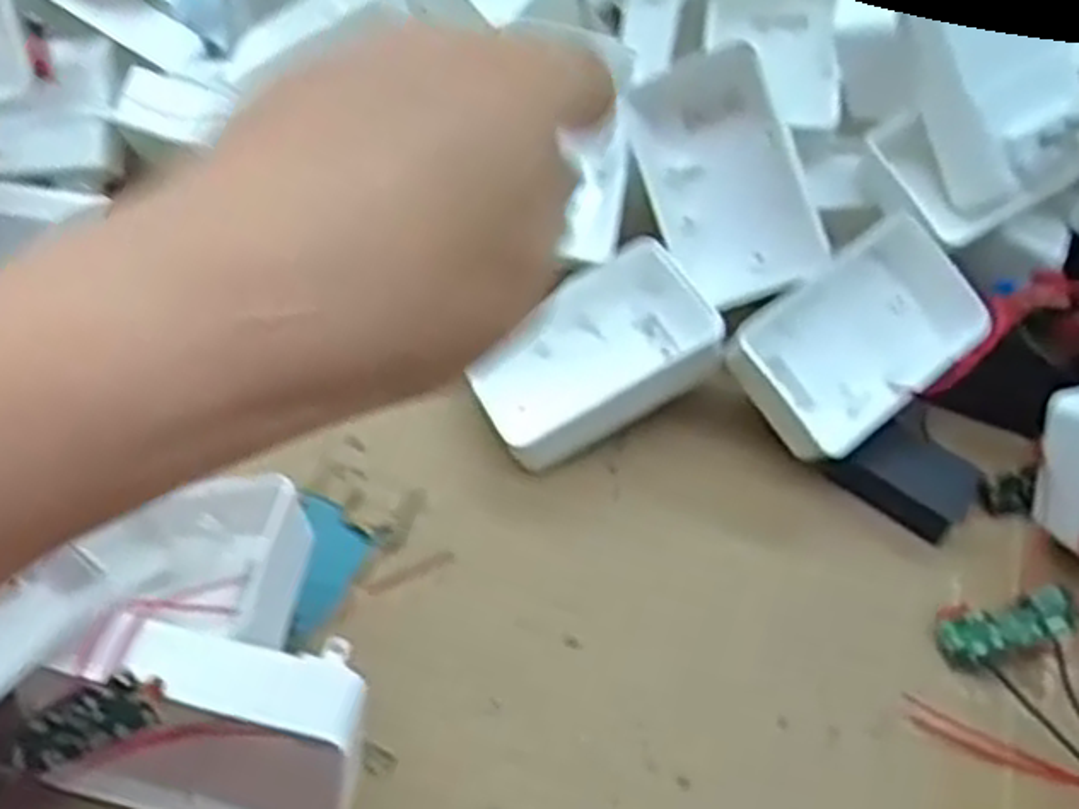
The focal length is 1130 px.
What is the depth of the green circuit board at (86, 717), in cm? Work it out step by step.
Edges: (10, 752), (163, 686)
Physical span ≈ 4.1 cm
Span in pixels = √((163 − 10)² + (752 − 686)²) = 167 px
Depth = focal length × physical span / span in pixels = 1130 × 4.1 / 167 = 27.7 cm
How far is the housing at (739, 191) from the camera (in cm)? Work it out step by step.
Edges: (681, 59), (764, 298)
Physical span ≈ 9.7 cm
Span in pixels = √((764 − 681)² + (298 − 59)²) = 253 px
Depth = focal length × physical span / span in pixels = 1130 × 9.7 / 253 = 43.3 cm
